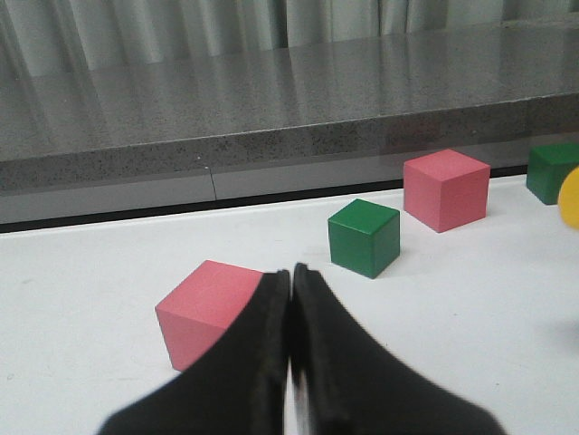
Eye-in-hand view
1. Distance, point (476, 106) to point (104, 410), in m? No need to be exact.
0.46 m
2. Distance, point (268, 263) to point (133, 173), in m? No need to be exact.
0.21 m
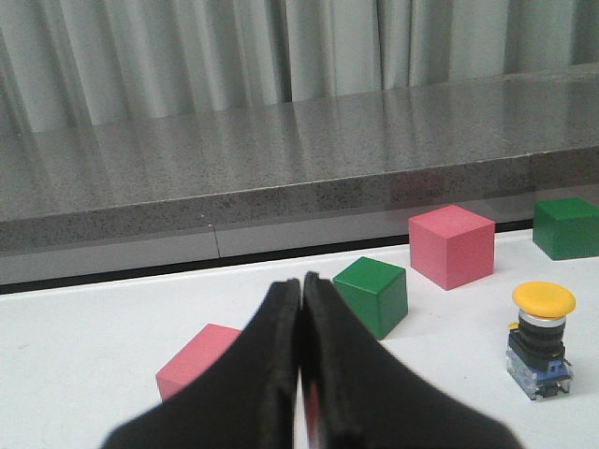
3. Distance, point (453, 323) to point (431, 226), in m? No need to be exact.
0.10 m
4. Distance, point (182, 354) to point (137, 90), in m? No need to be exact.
0.97 m
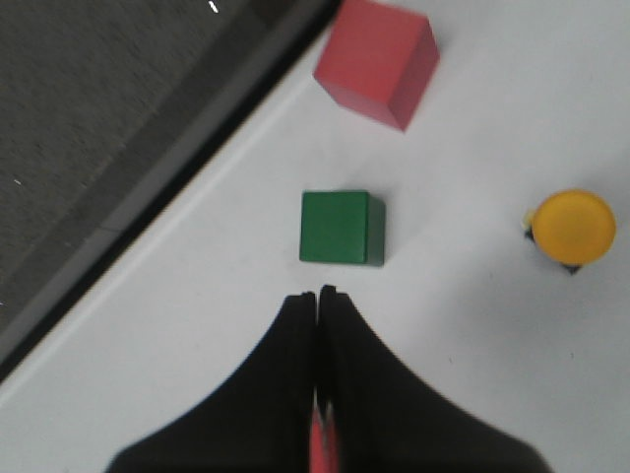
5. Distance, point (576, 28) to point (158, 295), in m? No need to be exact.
0.39 m
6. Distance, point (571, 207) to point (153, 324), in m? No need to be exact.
0.35 m
